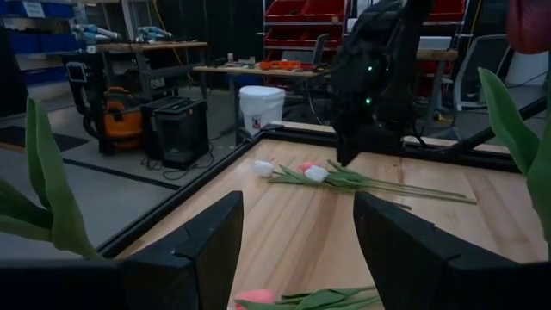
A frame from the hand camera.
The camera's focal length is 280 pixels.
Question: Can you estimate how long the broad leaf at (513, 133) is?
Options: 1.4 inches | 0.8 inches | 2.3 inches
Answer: 2.3 inches

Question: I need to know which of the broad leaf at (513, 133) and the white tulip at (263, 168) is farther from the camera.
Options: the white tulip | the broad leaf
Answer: the white tulip

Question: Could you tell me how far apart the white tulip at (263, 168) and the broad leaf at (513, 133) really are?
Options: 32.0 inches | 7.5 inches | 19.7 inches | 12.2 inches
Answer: 19.7 inches

